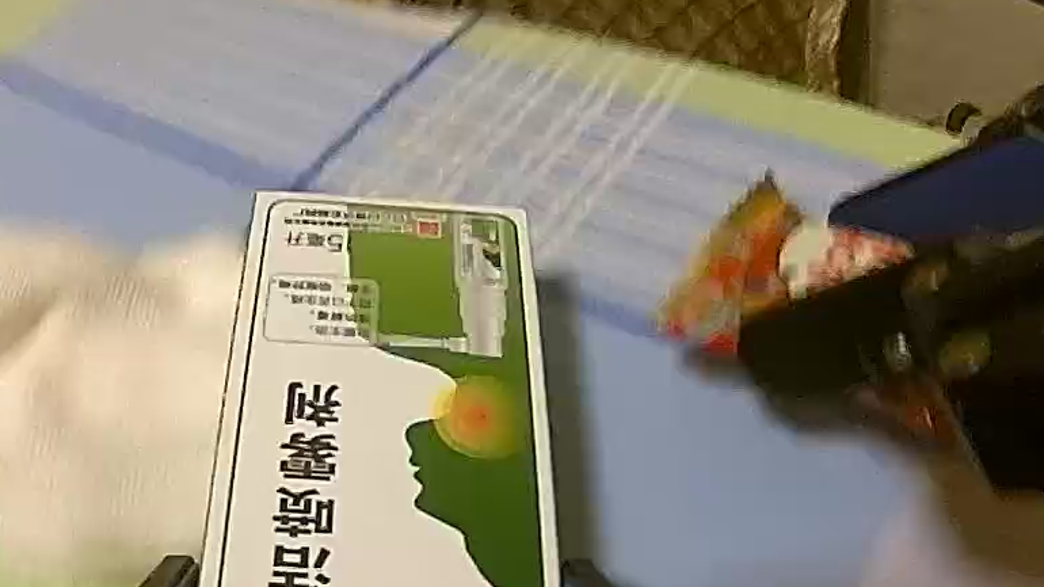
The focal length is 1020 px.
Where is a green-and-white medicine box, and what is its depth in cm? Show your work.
Pixel: (388, 476)
Opposite edges: (211, 499), (555, 511)
Span in the image = √((555 - 211)² + (511 - 499)²) = 344 px
Actual span ≈ 5.1 cm
Distance from the camera = focal length · actual span / span in the image = 1020 · 5.1 / 344 = 15.1 cm
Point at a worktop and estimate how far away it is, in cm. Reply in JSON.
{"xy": [82, 110], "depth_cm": 33.4}
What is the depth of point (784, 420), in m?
0.193
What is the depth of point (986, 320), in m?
0.100
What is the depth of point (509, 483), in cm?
15.2
